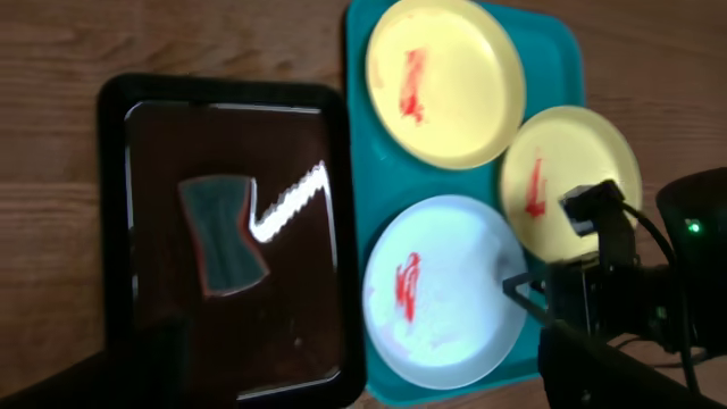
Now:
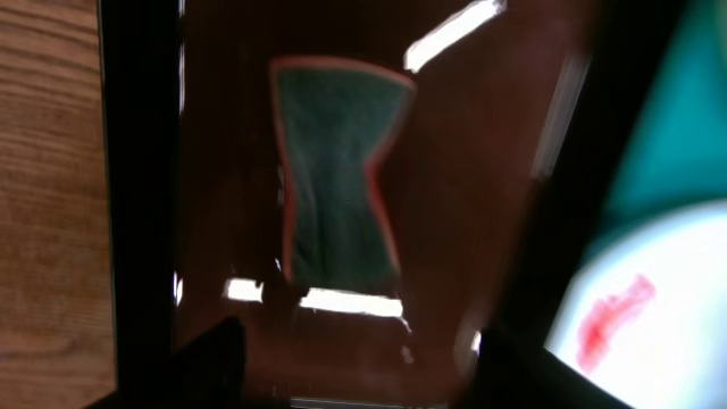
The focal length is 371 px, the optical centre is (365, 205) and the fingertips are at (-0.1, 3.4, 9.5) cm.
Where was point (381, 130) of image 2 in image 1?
[240, 202]
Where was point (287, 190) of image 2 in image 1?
[197, 245]
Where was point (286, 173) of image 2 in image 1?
[195, 235]
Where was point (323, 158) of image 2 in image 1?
[213, 219]
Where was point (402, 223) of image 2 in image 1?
[264, 247]
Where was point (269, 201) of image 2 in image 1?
[188, 255]
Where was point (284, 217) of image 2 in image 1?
[198, 260]
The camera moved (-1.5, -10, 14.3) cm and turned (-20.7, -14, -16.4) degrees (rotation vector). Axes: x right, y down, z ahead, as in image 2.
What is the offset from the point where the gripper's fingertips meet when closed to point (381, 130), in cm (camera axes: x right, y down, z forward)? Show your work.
In image 1: (240, 202)
Lens distortion: small
Corrected for the turn = (240, 202) rotated by (20.7, 14, 16.4) degrees = (354, 42)
Shift in y = 42 - 130 = -88 px
Pixels from centre = 42 - 205 = -163 px
Depth = (focal length * move down - pixels from centre * move ahead) / shift = (371 * (-10) - (-163) * 14.3) / (-88) = (-3710 - (-2330.9)) / (-88) = -1379.1 / (-88) = 15.7 cm
Right of the camera = (x - centre x) * depth / focal length = (381 - 365) * 15.7 / 371 = 0.7 cm
Down from the camera = (y - centre y) * depth / focal length = (130 - 205) * 15.7 / 371 = -3.2 cm
From the fingertips = (right, down, depth) - fingertips = (0.7, -3.2, 15.7) - (-0.1, 3.4, 9.5) = (0.8, -6.6, 6.2) cm
Between the fingers? no
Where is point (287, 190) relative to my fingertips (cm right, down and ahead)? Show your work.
In image 1: (197, 245)
Lens distortion: small
Corrected for the turn = (197, 245) rotated by (20.7, 14, 16.4) degrees = (307, 76)
Shift in y = 76 - 190 = -114 px
Pixels from centre = 76 - 205 = -129 px
Depth = (focal length * move down - pixels from centre * move ahead) / shift = (371 * (-10) - (-129) * 14.3) / (-114) = (-3710 - (-1844.7)) / (-114) = -1865.3 / (-114) = 16.4 cm
Right of the camera = (x - centre x) * depth / focal length = (287 - 365) * 16.4 / 371 = -3.4 cm
Down from the camera = (y - centre y) * depth / focal length = (190 - 205) * 16.4 / 371 = -0.7 cm
From the fingertips = (right, down, depth) - fingertips = (-3.4, -0.7, 16.4) - (-0.1, 3.4, 9.5) = (-3.3, -4.1, 6.9) cm
Between the fingers? no
